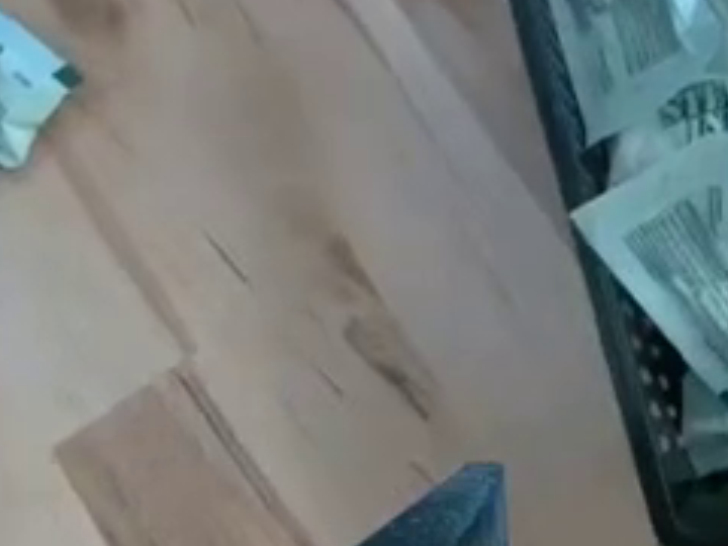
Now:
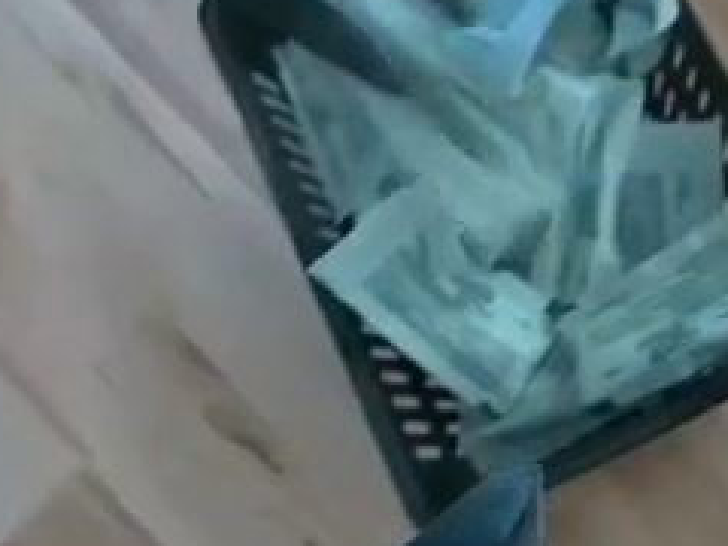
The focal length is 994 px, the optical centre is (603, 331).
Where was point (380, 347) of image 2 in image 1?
[634, 312]
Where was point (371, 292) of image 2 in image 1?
[635, 246]
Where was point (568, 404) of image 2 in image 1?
out of view
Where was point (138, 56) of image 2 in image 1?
out of view
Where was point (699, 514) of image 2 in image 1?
out of view
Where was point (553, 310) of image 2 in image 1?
out of view
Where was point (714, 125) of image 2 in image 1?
out of view
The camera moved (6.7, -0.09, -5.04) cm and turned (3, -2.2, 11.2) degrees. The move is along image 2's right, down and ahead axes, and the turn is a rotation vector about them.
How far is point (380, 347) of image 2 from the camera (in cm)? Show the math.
Match in image 1: (634, 312)
Lens distortion: small
With the camera's turn undone = (634, 312) rotated by (-3, 2.2, -11.2) degrees = (673, 354)
Parallax in x = 673 - 380 = 293 px
Pixels from centre = 673 - 603 = 70 px
Depth = (focal length * move right - pixels from centre * move ahead) / parallax = (994 * 6.7 - 70 * (-5.04)) / 293 = (6659.8 - (-352.8)) / 293 = 7012.6 / 293 = 23.9 cm
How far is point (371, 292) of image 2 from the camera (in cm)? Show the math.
Match in image 1: (635, 246)
Lens distortion: small
With the camera's turn undone = (635, 246) rotated by (-3, 2.2, -11.2) degrees = (661, 290)
Parallax in x = 661 - 371 = 290 px
Pixels from centre = 661 - 603 = 58 px
Depth = (focal length * move right - pixels from centre * move ahead) / parallax = (994 * 6.7 - 58 * (-5.04)) / 290 = (6659.8 - (-292.32)) / 290 = 6952.12 / 290 = 24.0 cm
